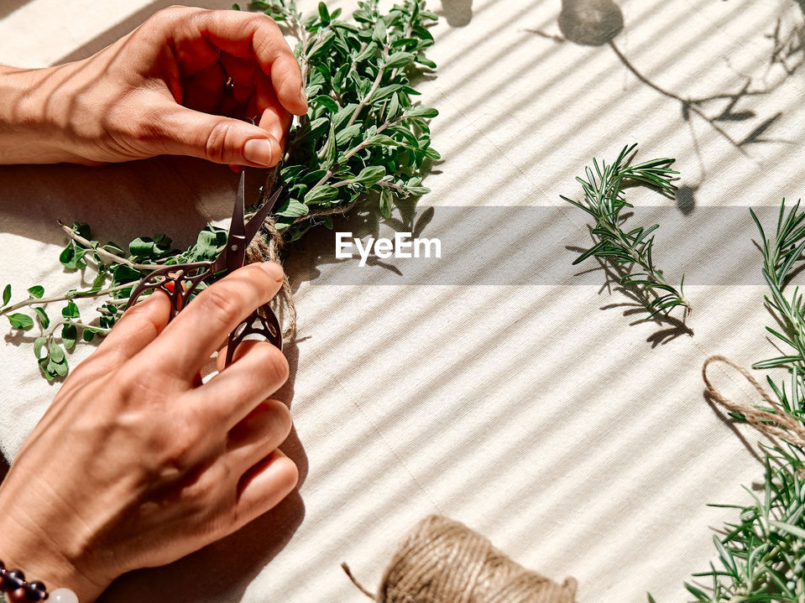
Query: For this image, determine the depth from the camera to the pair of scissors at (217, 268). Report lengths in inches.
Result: 24.4
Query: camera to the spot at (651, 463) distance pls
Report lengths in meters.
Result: 0.605
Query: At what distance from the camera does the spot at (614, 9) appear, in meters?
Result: 0.741
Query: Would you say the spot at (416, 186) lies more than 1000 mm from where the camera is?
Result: no
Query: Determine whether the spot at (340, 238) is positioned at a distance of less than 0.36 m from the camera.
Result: no
